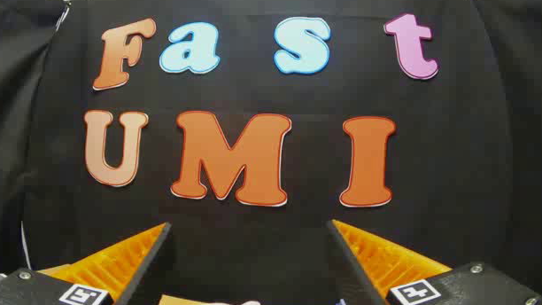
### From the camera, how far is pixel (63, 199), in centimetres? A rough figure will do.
Its depth is about 91 cm.

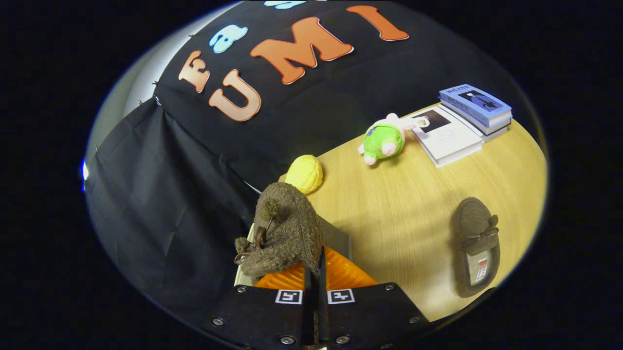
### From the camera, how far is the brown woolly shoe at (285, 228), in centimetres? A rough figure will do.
Its depth is about 13 cm.

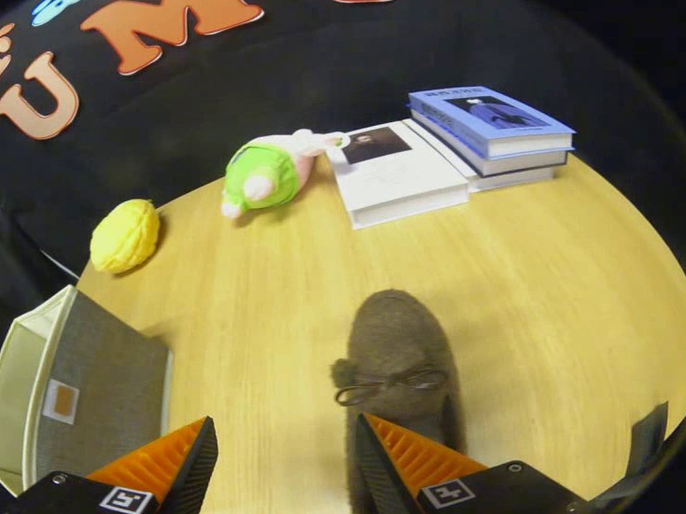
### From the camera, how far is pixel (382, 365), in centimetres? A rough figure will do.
Its depth is about 19 cm.

